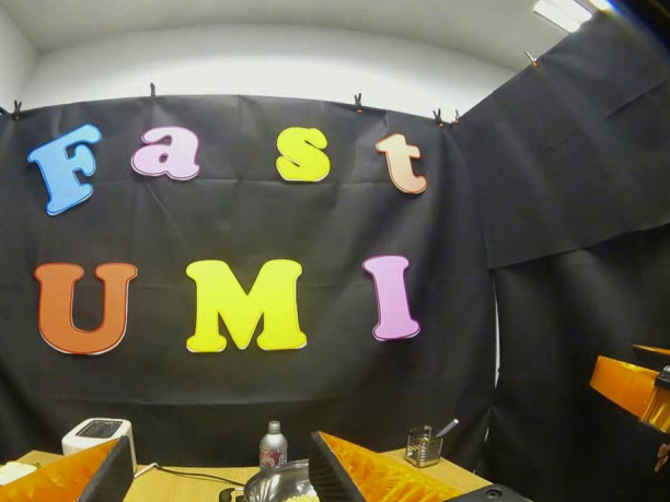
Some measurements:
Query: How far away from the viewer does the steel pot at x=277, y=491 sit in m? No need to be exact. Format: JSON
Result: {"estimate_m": 0.47}
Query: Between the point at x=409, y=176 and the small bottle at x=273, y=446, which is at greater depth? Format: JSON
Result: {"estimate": "point at x=409, y=176"}
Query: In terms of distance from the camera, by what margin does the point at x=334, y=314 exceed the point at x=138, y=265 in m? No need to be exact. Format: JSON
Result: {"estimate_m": 0.15}
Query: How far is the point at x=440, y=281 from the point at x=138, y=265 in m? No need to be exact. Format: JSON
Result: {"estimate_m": 0.97}
